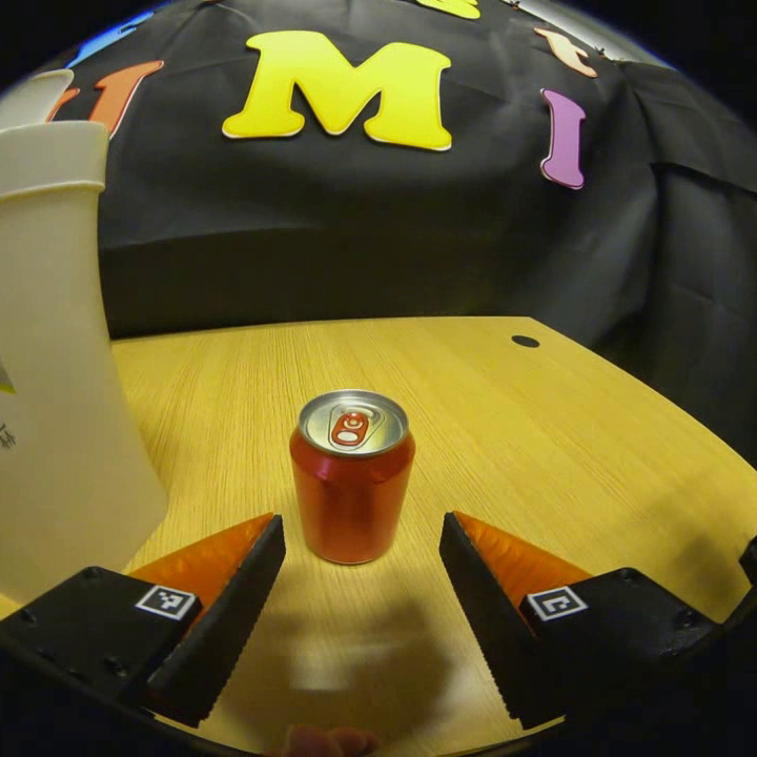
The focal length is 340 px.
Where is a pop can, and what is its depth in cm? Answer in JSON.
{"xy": [352, 478], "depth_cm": 13.8}
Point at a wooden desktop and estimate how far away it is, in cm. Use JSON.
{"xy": [541, 421], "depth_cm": 33.1}
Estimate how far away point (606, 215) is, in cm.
51.8
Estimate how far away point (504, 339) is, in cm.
54.1
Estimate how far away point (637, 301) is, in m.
0.61
